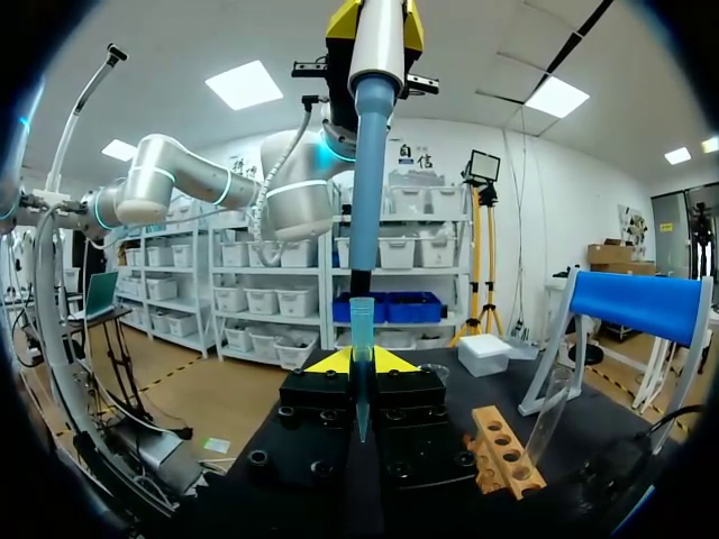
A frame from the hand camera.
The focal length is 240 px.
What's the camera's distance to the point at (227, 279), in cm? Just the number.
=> 245.3
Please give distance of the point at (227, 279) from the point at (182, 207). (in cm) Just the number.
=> 100.1
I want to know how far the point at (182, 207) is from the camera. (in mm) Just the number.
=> 1968
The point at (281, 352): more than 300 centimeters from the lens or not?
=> no
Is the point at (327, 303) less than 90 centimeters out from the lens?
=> no
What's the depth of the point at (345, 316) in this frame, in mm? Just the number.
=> 1800
